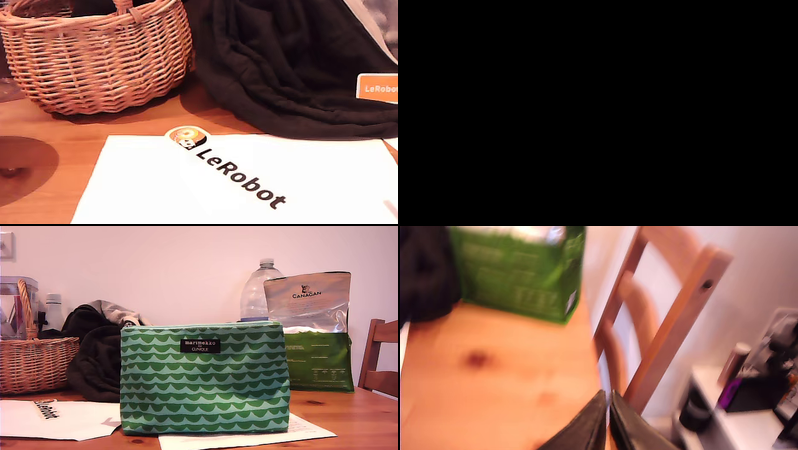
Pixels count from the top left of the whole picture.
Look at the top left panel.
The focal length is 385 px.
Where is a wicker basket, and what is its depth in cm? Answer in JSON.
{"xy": [96, 43], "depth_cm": 40.5}
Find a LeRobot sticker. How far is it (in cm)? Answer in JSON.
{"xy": [188, 137], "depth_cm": 42.6}
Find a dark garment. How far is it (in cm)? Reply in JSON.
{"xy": [296, 51], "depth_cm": 46.6}
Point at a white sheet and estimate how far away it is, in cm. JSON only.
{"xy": [245, 214], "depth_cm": 32.6}
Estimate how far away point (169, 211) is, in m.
0.331
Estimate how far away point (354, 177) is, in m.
0.362
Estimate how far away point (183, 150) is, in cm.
40.5
